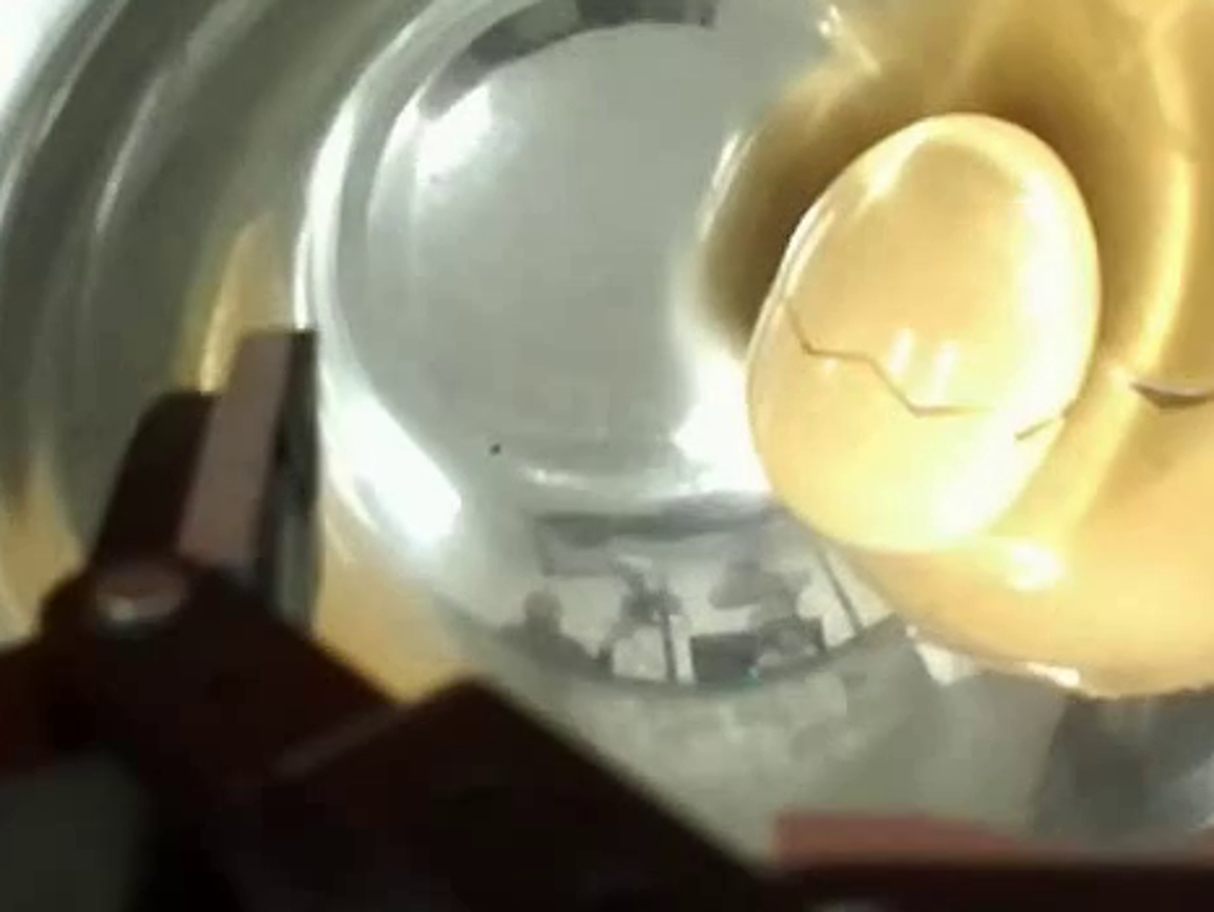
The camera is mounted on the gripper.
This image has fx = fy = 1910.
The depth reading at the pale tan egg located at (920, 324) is 27.2 cm.
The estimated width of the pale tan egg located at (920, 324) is 4.7 cm.
